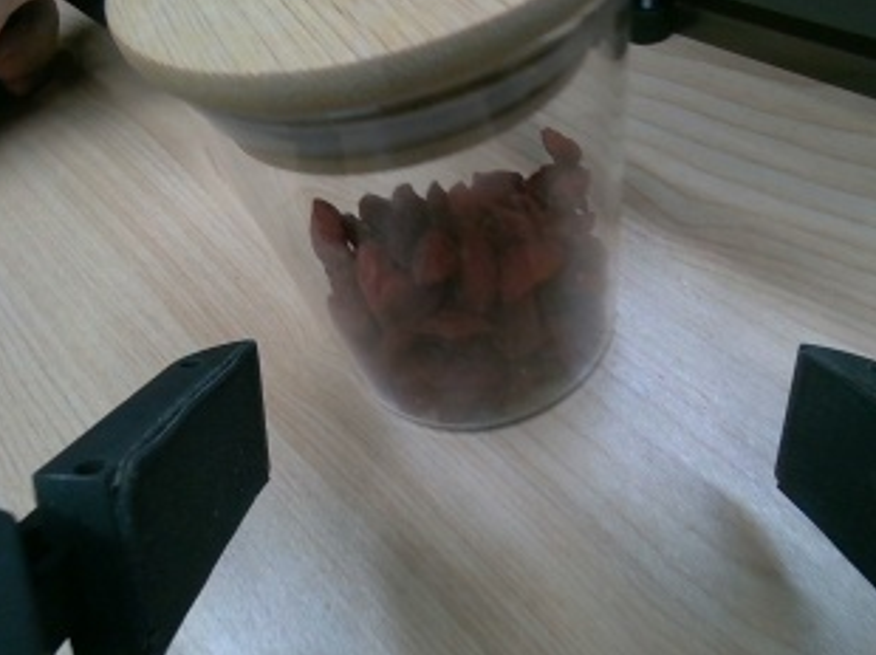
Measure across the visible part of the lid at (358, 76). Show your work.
Actual size ≈ 4.6 cm
Edges: (142, 76), (560, 76)
Size in the image = 560 - 142 = 418 px
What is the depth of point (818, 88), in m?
0.168
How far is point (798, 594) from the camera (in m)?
0.102
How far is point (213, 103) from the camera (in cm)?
6.3
